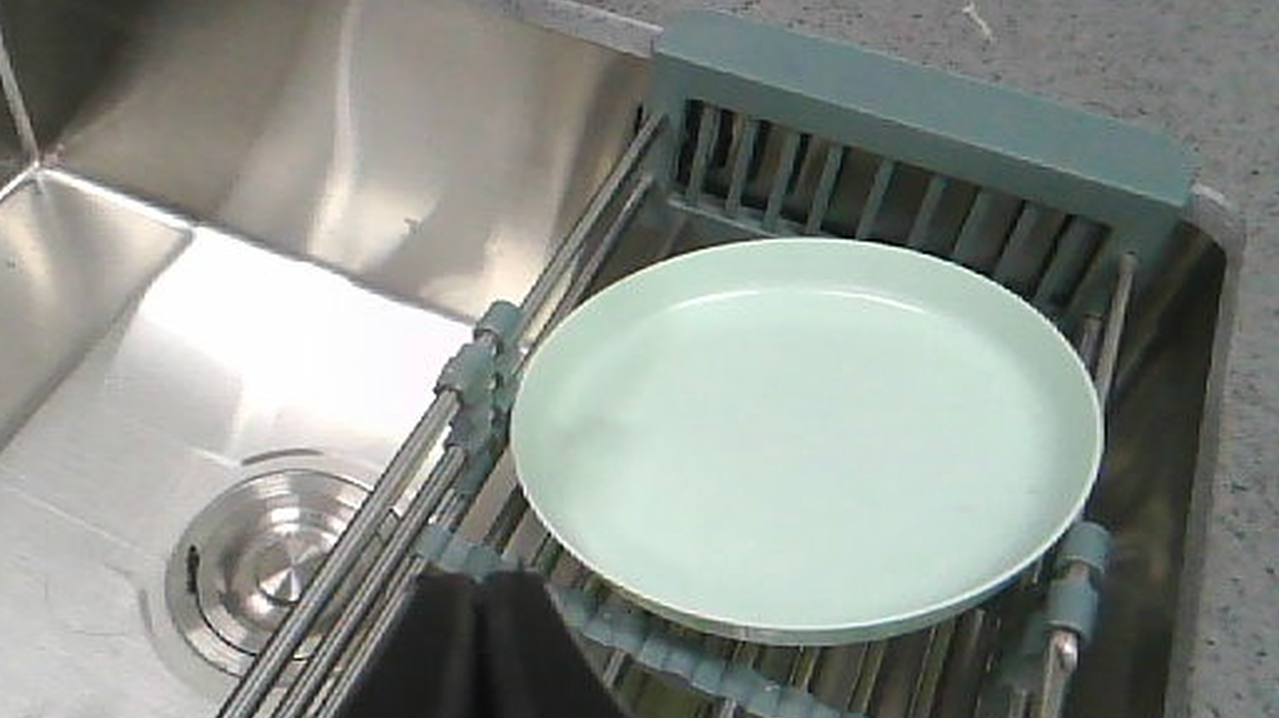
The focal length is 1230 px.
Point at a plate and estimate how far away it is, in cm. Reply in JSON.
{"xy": [801, 442], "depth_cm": 41.7}
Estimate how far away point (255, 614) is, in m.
0.55
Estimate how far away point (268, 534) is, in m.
0.57
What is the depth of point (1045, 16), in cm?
49.2
